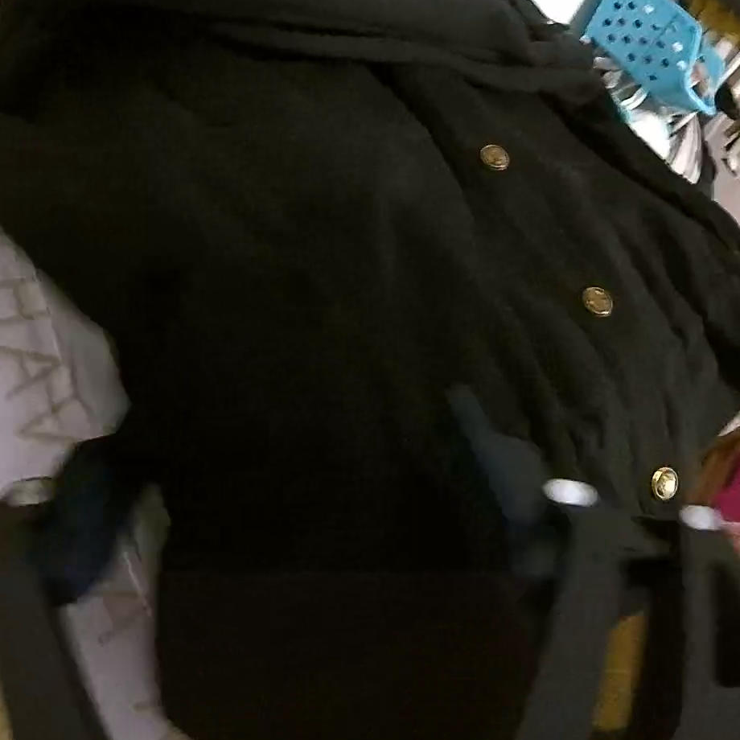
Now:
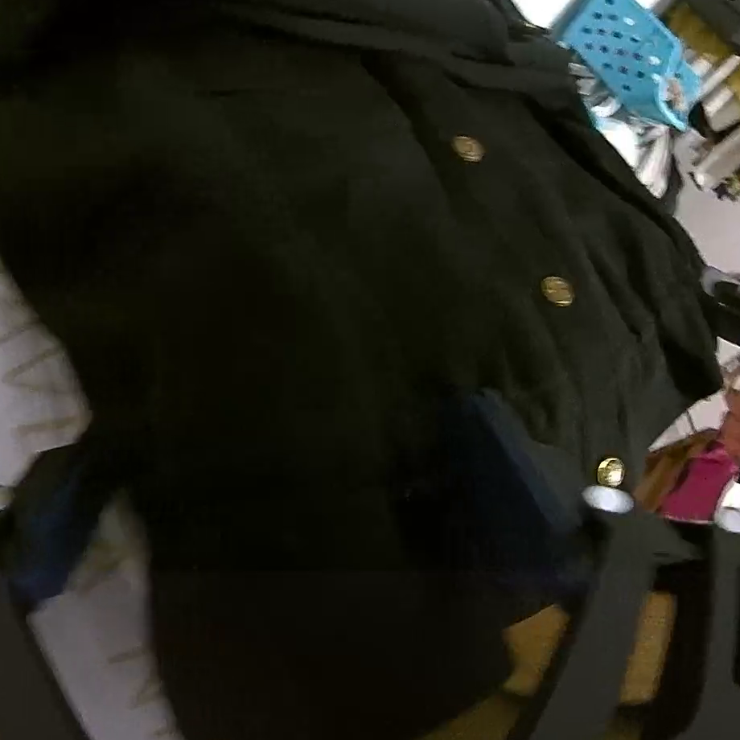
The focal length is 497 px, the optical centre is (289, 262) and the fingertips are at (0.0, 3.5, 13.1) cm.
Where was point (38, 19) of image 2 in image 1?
[38, 55]
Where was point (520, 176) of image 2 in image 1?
[546, 180]
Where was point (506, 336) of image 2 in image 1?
[544, 352]
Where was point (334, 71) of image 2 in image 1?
[344, 87]
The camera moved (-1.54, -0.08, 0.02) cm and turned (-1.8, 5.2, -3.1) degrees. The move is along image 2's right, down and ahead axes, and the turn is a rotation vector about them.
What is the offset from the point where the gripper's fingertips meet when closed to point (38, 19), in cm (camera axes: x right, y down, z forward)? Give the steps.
Same point in image 1: (38, 55)
Lens distortion: large, but it mostly cancels out here
Corrected for the turn = (38, 55) rotated by (1.8, -5.2, 3.1) degrees = (-13, 10)
Shift in x = -13 - 38 = -51 px
Pixels from centre = -13 - 289 = -302 px
Depth = (focal length × move right - pixels from centre × move ahead) / shift = (497 × (-1.54) - (-302) × 0.02) / (-51) = (-765.38 - (-6.04)) / (-51) = -759.34 / (-51) = 14.9 cm
Right of the camera ≈ -9.2 cm
Down from the camera ≈ -8.9 cm
Offset = (right, down, depth) - fingertips = (-9.2, -8.9, 14.9) - (0.0, 3.5, 13.1) = (-9.2, -12.4, 1.8) cm
Would the fingertips close on that exact spot? no
